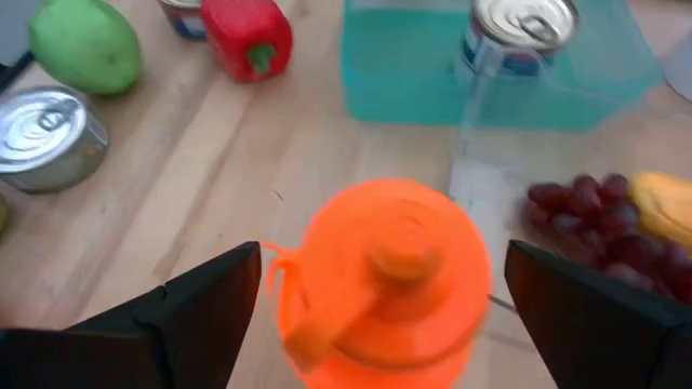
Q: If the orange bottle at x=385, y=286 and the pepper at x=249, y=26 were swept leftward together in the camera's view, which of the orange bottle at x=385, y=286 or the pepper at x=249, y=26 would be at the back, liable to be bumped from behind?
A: The orange bottle
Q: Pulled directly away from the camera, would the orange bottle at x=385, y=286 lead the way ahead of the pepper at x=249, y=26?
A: No
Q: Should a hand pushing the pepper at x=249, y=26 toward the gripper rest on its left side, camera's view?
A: Yes
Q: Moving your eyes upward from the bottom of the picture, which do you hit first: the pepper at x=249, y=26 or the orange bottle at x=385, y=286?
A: The orange bottle
